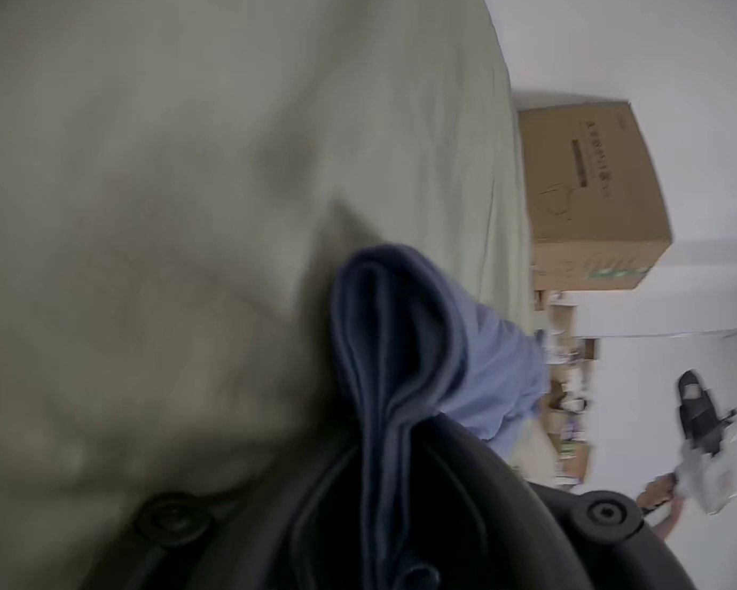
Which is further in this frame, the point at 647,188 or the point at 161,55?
the point at 647,188

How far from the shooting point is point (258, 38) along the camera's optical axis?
0.09 metres

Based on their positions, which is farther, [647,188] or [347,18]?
[647,188]

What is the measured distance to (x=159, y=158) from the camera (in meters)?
0.07

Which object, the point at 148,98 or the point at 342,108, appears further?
the point at 342,108

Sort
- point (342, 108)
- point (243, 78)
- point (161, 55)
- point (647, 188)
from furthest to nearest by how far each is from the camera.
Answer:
point (647, 188) > point (342, 108) > point (243, 78) > point (161, 55)

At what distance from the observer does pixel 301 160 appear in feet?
0.35

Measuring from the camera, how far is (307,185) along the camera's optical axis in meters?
0.11

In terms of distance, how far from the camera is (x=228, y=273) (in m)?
0.09

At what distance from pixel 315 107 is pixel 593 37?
119.7 centimetres

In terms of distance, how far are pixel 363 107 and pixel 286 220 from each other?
0.273 feet

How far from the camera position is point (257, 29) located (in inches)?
3.37

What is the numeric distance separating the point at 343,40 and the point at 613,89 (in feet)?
4.34

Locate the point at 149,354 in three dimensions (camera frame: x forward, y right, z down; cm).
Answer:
(6.6, -5.7, 1.7)

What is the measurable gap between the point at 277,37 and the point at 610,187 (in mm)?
1013

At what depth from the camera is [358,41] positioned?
135mm

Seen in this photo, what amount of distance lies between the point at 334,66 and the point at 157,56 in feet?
0.29

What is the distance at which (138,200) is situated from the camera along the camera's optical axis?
6.2 centimetres

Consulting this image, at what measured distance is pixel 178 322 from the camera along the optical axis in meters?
0.07

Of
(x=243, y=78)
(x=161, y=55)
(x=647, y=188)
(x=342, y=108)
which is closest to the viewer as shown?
(x=161, y=55)

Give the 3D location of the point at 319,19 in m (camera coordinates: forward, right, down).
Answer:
(0.111, -0.028, -0.139)

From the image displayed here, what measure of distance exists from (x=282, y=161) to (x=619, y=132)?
3.927 ft

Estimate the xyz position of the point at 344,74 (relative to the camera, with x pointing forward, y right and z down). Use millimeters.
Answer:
(127, -14, -111)
